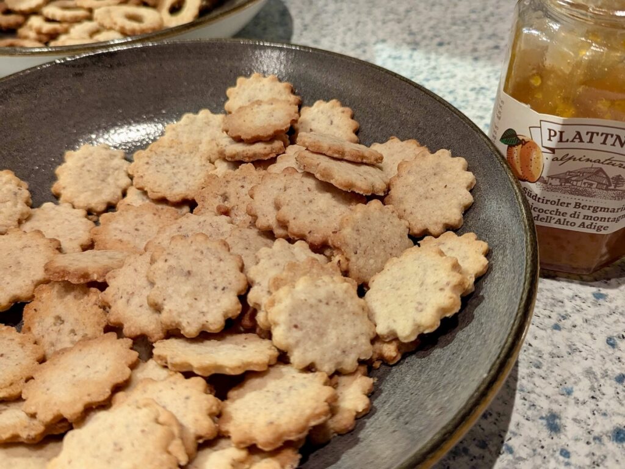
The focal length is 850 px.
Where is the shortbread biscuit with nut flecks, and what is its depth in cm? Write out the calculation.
Position in the image: (216, 355)
Opposite edges: (154, 355), (278, 353)
Span in the image = √((278 - 154)² + (355 - 353)²) = 124 px
True span ≈ 4.9 cm
Depth = focal length × true span / span in the image = 850 × 4.9 / 124 = 33.6 cm
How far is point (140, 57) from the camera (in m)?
0.477
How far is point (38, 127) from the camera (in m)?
0.458
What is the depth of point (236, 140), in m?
0.438
